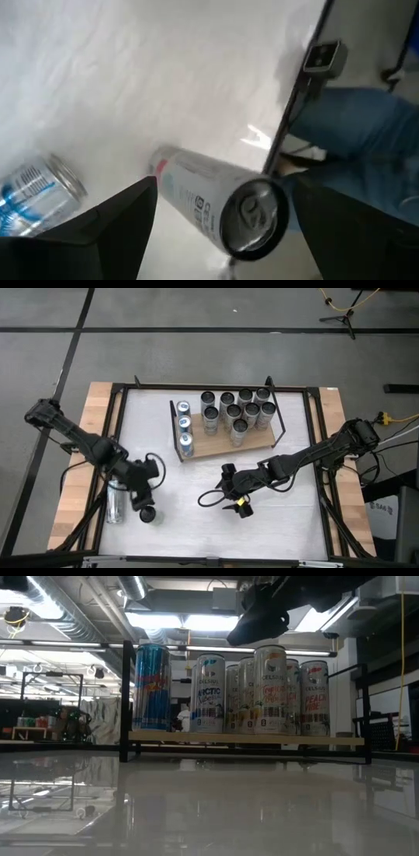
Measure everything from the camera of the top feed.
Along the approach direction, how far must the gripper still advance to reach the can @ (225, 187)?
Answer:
About 0.037 m.
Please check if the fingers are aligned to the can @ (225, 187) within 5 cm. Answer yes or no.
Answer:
Yes.
